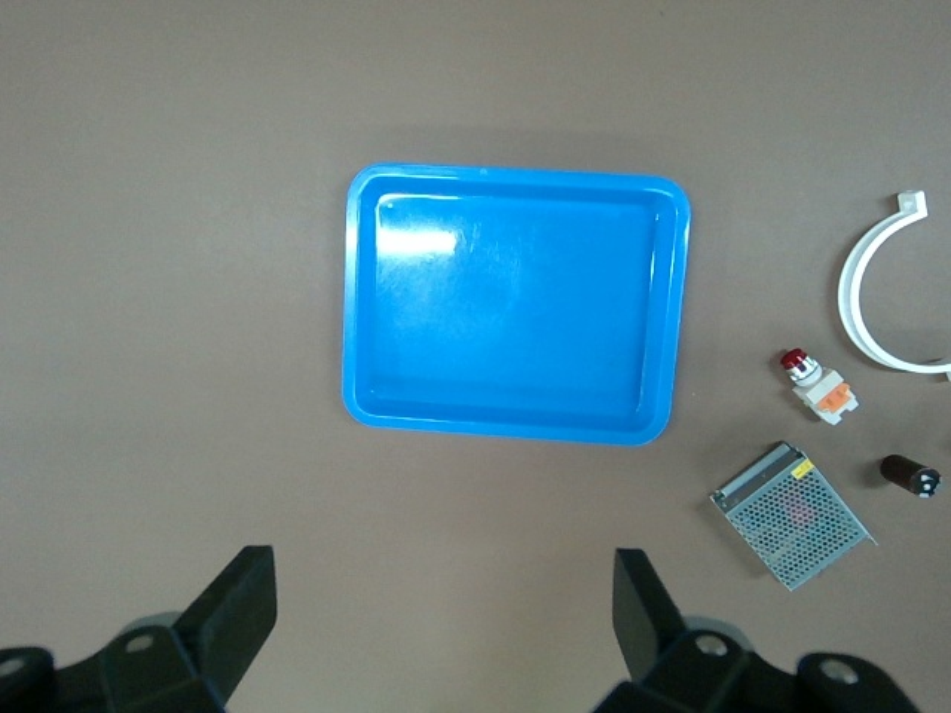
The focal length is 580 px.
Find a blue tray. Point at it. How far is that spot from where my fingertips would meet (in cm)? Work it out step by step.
Where the fingertips would meet: at (444, 580), depth ~ 16.4 cm
Blue tray: at (513, 297), depth ~ 59.7 cm
Ahead = object depth - fingertip depth = 59.7 - 16.4 = 43.3 cm
Right of the fingertips ~ 4.5 cm
Down from the fingertips ~ -13.0 cm
Total distance = sqrt(ahead**2 + right**2 + down**2) = sqrt(43.3**2 + 4.5**2 + (-13.0)**2) = 45.4 cm
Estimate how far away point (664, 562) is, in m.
0.627
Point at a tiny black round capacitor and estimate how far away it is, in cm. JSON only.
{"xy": [913, 476], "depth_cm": 55.1}
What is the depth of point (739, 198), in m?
0.572
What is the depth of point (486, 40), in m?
0.564
